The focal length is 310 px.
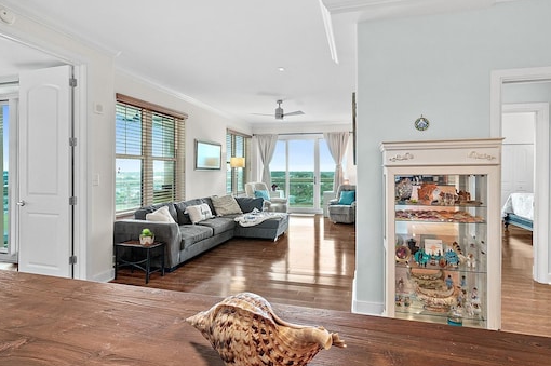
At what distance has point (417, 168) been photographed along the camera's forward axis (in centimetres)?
213

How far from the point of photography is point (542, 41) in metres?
2.22

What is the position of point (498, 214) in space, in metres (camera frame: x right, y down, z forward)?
(1.51, 0.21, 2.03)

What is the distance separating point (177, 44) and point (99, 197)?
1.88m

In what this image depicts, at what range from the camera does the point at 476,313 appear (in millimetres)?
2146

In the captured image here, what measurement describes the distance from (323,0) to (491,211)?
1983 mm

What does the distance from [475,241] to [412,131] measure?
3.12 feet

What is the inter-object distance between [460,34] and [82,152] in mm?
3681

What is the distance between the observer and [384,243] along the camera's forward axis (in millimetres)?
2523

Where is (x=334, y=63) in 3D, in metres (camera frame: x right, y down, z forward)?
(0.77, -1.55, 3.93)

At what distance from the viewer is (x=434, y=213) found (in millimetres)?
2204

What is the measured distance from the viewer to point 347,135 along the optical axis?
27.4 ft

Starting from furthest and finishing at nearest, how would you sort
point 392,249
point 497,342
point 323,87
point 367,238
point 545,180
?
point 323,87 > point 545,180 > point 367,238 > point 392,249 > point 497,342

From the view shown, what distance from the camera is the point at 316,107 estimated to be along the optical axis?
22.0ft

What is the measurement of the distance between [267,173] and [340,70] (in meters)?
5.23

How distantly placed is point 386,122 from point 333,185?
6.16 metres

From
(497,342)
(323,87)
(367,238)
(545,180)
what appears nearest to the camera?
(497,342)

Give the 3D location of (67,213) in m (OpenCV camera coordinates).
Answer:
(-2.12, 0.30, 3.26)

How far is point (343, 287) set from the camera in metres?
3.31

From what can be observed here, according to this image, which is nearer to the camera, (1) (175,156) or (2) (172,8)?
(2) (172,8)

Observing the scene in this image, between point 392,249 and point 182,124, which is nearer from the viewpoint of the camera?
point 392,249

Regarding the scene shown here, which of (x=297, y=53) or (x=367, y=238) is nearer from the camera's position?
(x=367, y=238)

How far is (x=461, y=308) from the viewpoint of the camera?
7.18 feet
